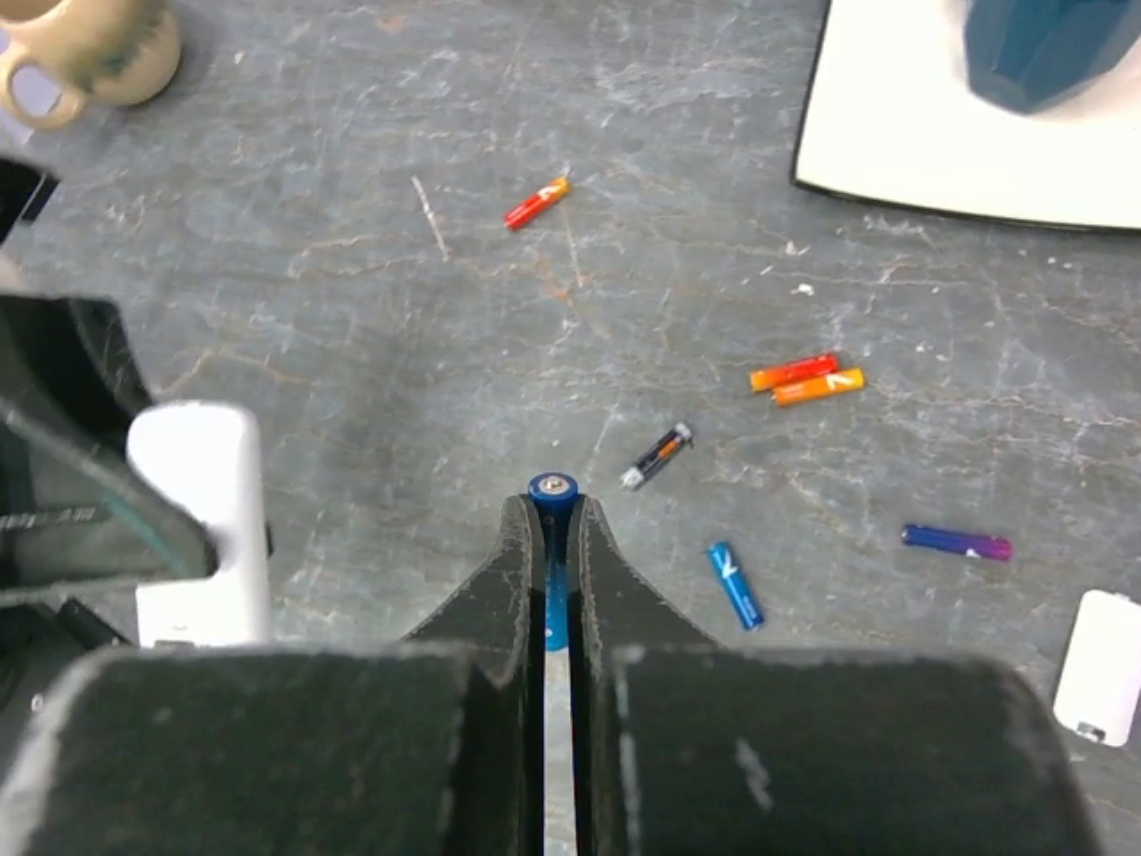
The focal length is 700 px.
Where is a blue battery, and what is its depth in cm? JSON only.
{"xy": [735, 584], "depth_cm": 32.8}
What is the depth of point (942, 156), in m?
0.358
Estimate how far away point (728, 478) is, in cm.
35.1
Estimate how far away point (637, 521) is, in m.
0.356
